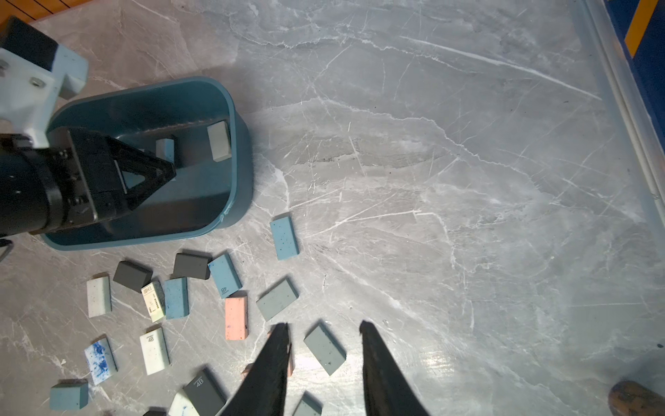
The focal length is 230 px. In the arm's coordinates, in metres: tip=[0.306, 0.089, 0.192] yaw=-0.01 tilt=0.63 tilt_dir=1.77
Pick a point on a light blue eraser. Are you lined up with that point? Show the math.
Light blue eraser: at (280, 226)
Where the gripper would land if lowered vertically: (349, 274)
Gap right in the picture ≈ -0.082 m
Gap up in the picture ≈ 0.051 m
Picture right, in the arm's axes = (cos(yaw), sin(yaw)) = (cos(-0.01), sin(-0.01)) = (1.000, -0.010)
Picture up, in the arm's axes = (-sin(yaw), cos(yaw)) = (0.010, 1.000)
Move = gap right × picture right + gap up × picture up = -0.082 × (1.000, -0.010) + 0.051 × (0.010, 1.000) = (-0.081, 0.052) m
Target = tip + move = (0.306, 0.089) + (-0.081, 0.052) = (0.225, 0.141) m
Distance to move = √((-0.081)² + 0.052²) = 0.096 m
Lined up (within 0.02 m)? 0.096 ≥ 0.02, so no
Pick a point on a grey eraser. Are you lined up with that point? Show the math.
Grey eraser: at (322, 344)
Where the gripper would land if lowered vertically: (349, 274)
Gap right in the picture ≈ -0.030 m
Gap up in the picture ≈ -0.071 m
Picture right, in the arm's axes = (cos(yaw), sin(yaw)) = (cos(-0.01), sin(-0.01)) = (1.000, -0.010)
Picture up, in the arm's axes = (-sin(yaw), cos(yaw)) = (0.010, 1.000)
Move = gap right × picture right + gap up × picture up = -0.030 × (1.000, -0.010) + (-0.071) × (0.010, 1.000) = (-0.031, -0.071) m
Target = tip + move = (0.306, 0.089) + (-0.031, -0.071) = (0.275, 0.018) m
Distance to move = √((-0.031)² + (-0.071)²) = 0.077 m
Lined up (within 0.02 m)? 0.077 ≥ 0.02, so no
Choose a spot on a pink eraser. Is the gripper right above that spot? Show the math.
Pink eraser: at (236, 304)
Where the gripper would land if lowered vertically: (349, 274)
Gap right in the picture ≈ -0.134 m
Gap up in the picture ≈ -0.034 m
Picture right, in the arm's axes = (cos(yaw), sin(yaw)) = (cos(-0.01), sin(-0.01)) = (1.000, -0.010)
Picture up, in the arm's axes = (-sin(yaw), cos(yaw)) = (0.010, 1.000)
Move = gap right × picture right + gap up × picture up = -0.134 × (1.000, -0.010) + (-0.034) × (0.010, 1.000) = (-0.134, -0.033) m
Target = tip + move = (0.306, 0.089) + (-0.134, -0.033) = (0.172, 0.056) m
Distance to move = √((-0.134)² + (-0.033)²) = 0.138 m
Lined up (within 0.02 m)? 0.138 ≥ 0.02, so no
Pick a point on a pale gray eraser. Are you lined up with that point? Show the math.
Pale gray eraser: at (218, 130)
Where the gripper would land if lowered vertically: (349, 274)
Gap right in the picture ≈ -0.169 m
Gap up in the picture ≈ 0.166 m
Picture right, in the arm's axes = (cos(yaw), sin(yaw)) = (cos(-0.01), sin(-0.01)) = (1.000, -0.010)
Picture up, in the arm's axes = (-sin(yaw), cos(yaw)) = (0.010, 1.000)
Move = gap right × picture right + gap up × picture up = -0.169 × (1.000, -0.010) + 0.166 × (0.010, 1.000) = (-0.167, 0.168) m
Target = tip + move = (0.306, 0.089) + (-0.167, 0.168) = (0.139, 0.257) m
Distance to move = √((-0.167)² + 0.168²) = 0.237 m
Lined up (within 0.02 m)? 0.237 ≥ 0.02, so no
